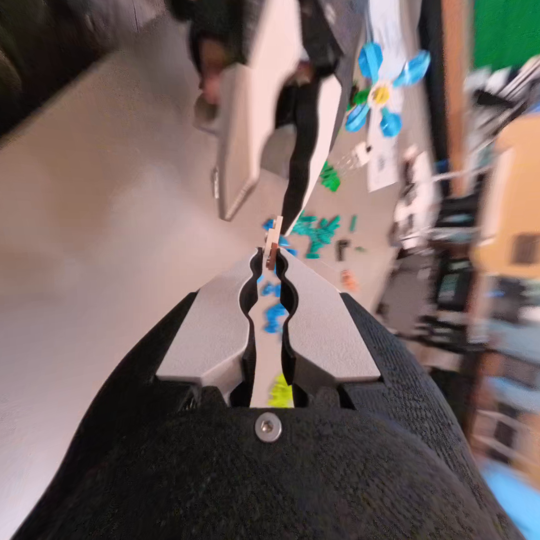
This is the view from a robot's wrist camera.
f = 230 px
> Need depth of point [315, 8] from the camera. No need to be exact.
11 centimetres
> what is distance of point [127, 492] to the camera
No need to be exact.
4 centimetres
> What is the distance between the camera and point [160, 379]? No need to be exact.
6 centimetres
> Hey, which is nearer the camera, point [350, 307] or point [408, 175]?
point [350, 307]
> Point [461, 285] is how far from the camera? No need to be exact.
162 centimetres
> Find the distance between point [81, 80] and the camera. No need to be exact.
16 centimetres
